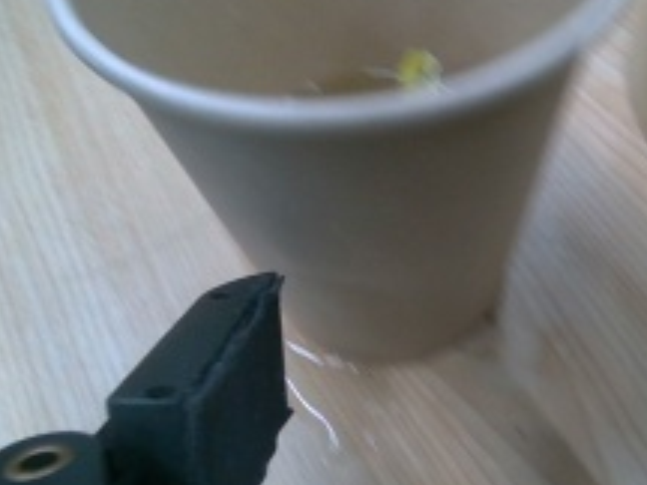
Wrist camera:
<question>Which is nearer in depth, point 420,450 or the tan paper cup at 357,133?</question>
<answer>the tan paper cup at 357,133</answer>
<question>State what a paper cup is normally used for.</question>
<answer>A paper cup is normally used for holding a drink.</answer>
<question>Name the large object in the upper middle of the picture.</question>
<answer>It is a tan cup with a pale rim.</answer>
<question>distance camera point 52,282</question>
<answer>16.3 centimeters</answer>
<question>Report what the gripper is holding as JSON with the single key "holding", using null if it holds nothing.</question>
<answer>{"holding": null}</answer>
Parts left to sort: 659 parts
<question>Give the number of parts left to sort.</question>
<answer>659 parts</answer>
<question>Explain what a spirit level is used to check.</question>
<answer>A spirit level is used to check whether a surface is perfectly horizontal or vertical.</answer>
